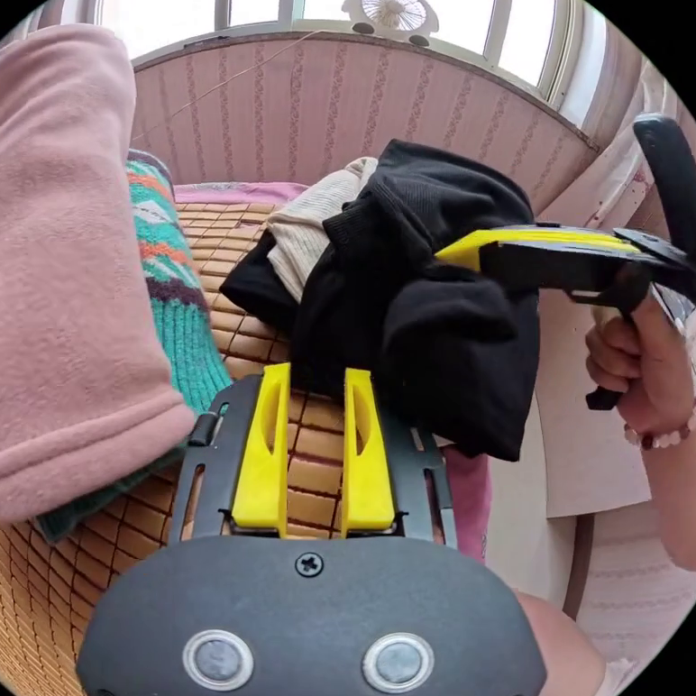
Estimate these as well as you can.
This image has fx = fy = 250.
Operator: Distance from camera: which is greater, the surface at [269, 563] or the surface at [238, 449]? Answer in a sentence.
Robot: The surface at [238, 449] is more distant.
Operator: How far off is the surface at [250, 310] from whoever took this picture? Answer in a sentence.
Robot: That's 18.9 cm.
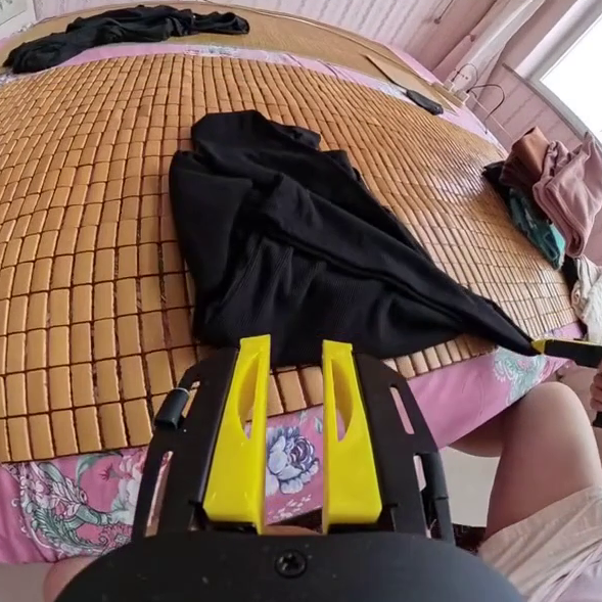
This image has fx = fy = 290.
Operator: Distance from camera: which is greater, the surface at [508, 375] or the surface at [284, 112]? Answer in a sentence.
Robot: The surface at [284, 112] is more distant.
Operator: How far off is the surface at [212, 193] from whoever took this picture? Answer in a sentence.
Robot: That's 32.9 cm.
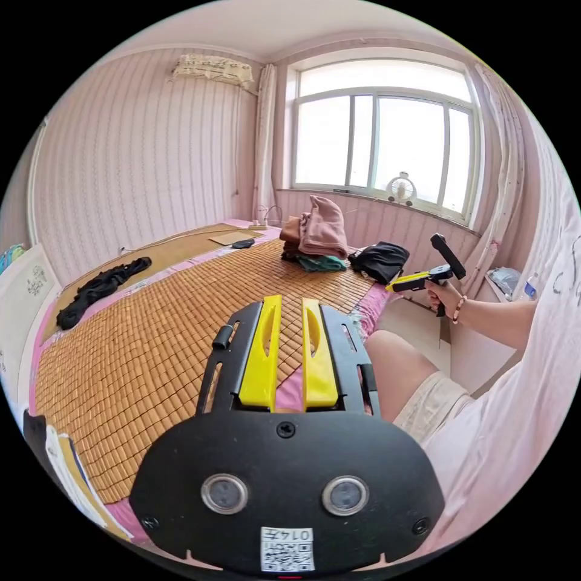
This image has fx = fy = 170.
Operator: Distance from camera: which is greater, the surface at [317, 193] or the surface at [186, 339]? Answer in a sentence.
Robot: The surface at [317, 193] is more distant.
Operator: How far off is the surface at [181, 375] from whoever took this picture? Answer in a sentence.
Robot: That's 40.2 cm.
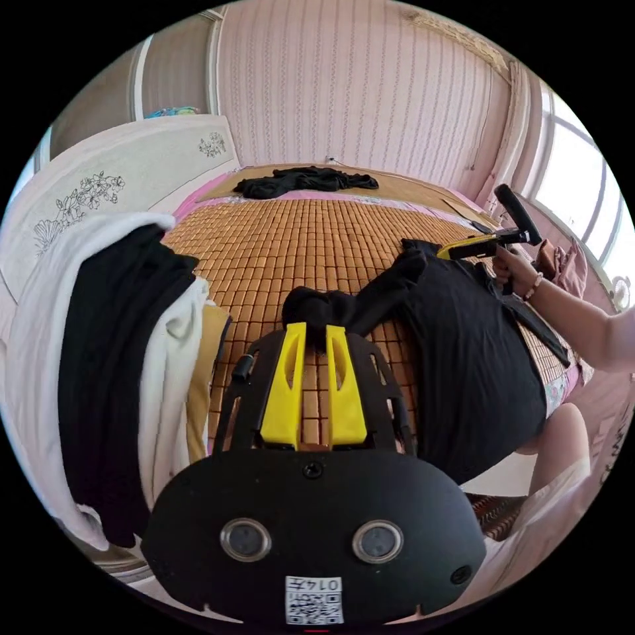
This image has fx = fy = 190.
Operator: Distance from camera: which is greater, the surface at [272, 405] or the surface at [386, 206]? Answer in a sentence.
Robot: The surface at [386, 206] is more distant.
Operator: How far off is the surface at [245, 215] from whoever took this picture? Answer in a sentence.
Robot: That's 63.6 cm.
